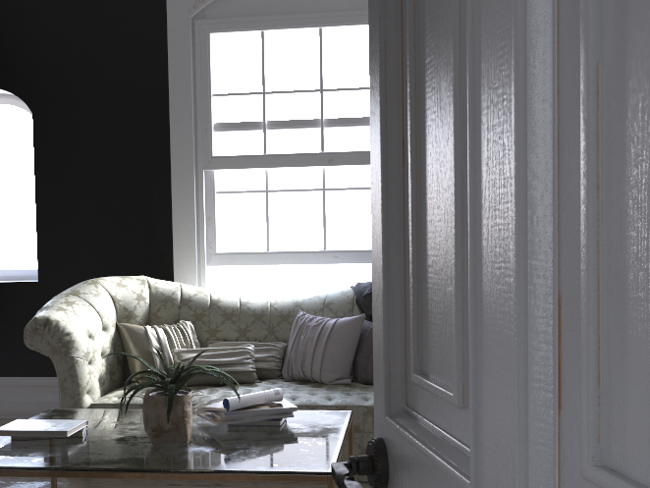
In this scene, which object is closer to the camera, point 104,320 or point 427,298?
point 427,298

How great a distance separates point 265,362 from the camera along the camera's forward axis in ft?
18.5

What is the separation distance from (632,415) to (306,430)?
2972 millimetres

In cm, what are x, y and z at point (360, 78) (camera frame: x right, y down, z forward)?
(26, -120, 643)

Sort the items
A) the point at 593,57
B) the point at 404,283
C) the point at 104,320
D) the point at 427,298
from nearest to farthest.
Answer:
the point at 593,57
the point at 427,298
the point at 404,283
the point at 104,320

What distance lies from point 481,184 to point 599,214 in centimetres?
21

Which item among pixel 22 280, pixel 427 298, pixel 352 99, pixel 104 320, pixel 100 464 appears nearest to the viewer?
pixel 427 298

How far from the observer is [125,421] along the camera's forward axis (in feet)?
12.2

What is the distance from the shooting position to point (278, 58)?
6483 millimetres

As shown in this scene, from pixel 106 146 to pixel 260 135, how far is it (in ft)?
4.01

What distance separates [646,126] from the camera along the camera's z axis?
607mm

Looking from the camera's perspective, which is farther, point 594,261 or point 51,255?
point 51,255

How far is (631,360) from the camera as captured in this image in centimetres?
63

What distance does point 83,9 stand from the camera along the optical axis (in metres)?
6.70

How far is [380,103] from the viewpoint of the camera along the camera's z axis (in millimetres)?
1248

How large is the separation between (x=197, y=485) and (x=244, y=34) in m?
3.38

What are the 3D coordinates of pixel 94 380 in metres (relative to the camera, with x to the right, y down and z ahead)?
(-1.39, 0.82, 5.16)

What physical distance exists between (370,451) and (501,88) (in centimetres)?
65

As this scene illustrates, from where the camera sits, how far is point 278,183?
6.53m

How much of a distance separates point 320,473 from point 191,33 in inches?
175

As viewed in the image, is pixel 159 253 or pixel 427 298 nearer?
pixel 427 298

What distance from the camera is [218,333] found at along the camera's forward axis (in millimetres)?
5865

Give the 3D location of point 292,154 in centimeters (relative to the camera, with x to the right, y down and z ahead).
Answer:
(-24, -65, 645)
